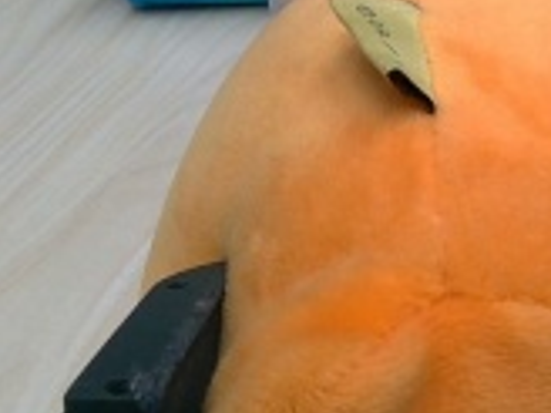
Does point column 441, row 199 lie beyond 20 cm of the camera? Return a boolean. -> False
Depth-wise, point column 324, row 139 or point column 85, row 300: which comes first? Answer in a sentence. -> Between point column 324, row 139 and point column 85, row 300, the one that comes first in depth is point column 324, row 139.
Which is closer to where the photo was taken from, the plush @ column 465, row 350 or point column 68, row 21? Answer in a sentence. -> Measured from the camera, the closer of the plush @ column 465, row 350 and point column 68, row 21 is the plush @ column 465, row 350.
